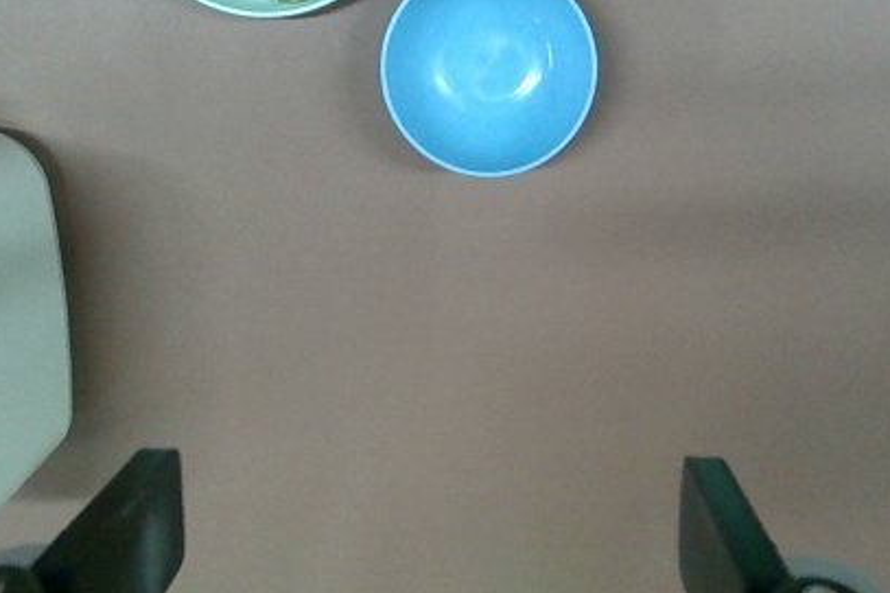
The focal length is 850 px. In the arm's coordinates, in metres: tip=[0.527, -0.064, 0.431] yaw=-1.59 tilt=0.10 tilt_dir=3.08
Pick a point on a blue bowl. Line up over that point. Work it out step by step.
Blue bowl: at (490, 42)
Going straight down, the gripper lands at: (472, 167)
Gap right in the picture ≈ 0.014 m
Gap up in the picture ≈ 0.077 m
Picture right, in the arm's axes = (cos(yaw), sin(yaw)) = (cos(-1.59), sin(-1.59)) = (-0.019, -1.000)
Picture up, in the arm's axes = (-sin(yaw), cos(yaw)) = (1.000, -0.019)
Move = gap right × picture right + gap up × picture up = 0.014 × (-0.019, -1.000) + 0.077 × (1.000, -0.019) = (0.077, -0.015) m
Goal = tip + move = (0.527, -0.064) + (0.077, -0.015) = (0.604, -0.079) m
Length of the move = √(0.077² + (-0.015)²) = 0.078 m
Lined up already (within 0.02 m)? 0.078 ≥ 0.02, so no
